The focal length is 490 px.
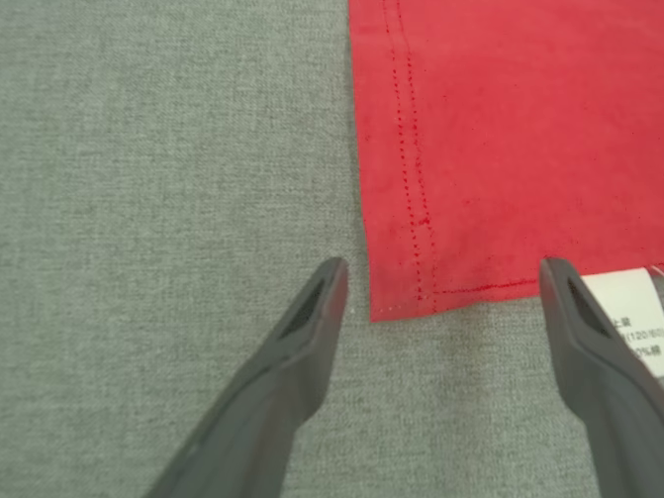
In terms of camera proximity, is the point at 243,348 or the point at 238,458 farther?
the point at 243,348

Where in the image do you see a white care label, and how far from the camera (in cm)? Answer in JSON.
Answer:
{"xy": [643, 330], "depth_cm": 12.1}

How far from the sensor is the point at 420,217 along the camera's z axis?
0.133 meters

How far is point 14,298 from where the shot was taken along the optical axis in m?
0.138

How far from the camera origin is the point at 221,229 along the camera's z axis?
0.140 metres

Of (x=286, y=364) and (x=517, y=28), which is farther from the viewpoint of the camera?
(x=517, y=28)

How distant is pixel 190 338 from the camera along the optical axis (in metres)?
0.133

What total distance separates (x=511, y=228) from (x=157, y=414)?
103mm

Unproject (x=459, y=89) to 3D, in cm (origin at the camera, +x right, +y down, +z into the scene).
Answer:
(3.9, -5.0, 14.5)

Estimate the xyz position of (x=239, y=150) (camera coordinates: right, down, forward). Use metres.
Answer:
(-0.026, -0.028, 0.145)

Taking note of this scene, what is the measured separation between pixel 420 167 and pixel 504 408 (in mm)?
70

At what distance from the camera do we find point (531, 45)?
0.152 m

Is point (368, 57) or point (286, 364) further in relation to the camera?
point (368, 57)

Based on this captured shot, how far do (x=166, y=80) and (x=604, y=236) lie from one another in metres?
0.139

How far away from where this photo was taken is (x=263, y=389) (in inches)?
3.07

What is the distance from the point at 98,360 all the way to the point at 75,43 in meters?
0.096

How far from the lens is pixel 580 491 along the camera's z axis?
119mm

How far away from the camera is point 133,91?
0.502ft
